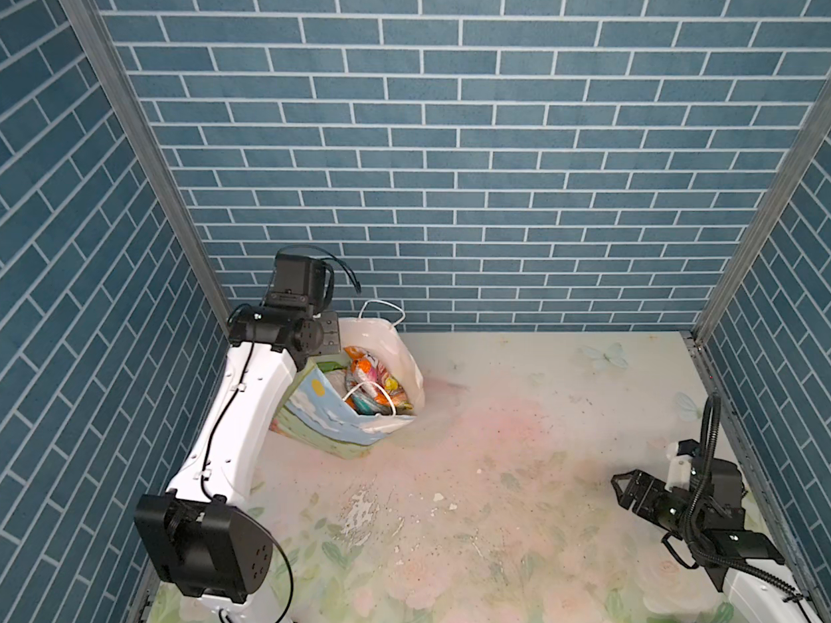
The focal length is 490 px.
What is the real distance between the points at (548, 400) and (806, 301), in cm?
52.4
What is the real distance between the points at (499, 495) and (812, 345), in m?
0.64
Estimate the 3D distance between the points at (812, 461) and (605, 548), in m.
0.42
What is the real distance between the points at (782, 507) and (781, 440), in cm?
13.5
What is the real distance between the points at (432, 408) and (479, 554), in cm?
33.7
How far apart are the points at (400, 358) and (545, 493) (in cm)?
39.3
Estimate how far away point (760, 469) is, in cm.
105.3
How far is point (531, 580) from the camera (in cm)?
85.7
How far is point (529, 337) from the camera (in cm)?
125.8
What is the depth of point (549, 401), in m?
1.12
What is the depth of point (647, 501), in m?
0.76
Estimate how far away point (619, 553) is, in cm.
88.6
